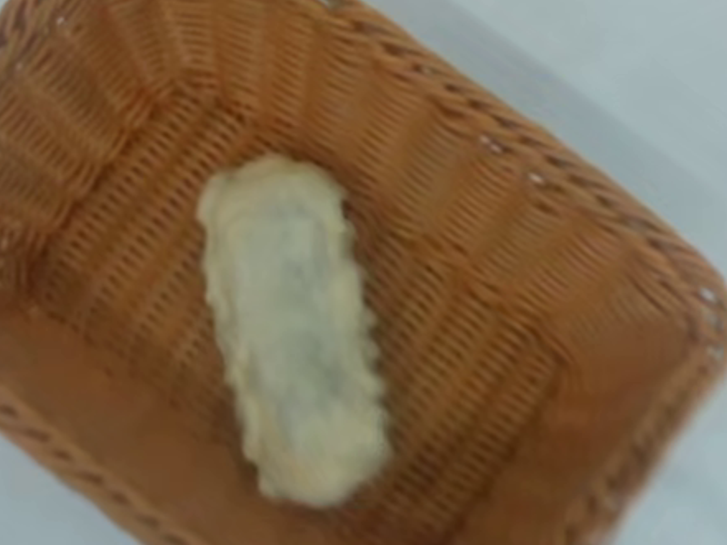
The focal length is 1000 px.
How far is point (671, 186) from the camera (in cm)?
46.5
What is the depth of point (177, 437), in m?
0.428
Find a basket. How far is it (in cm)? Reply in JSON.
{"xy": [18, 239], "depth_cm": 44.4}
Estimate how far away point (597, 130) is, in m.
0.468
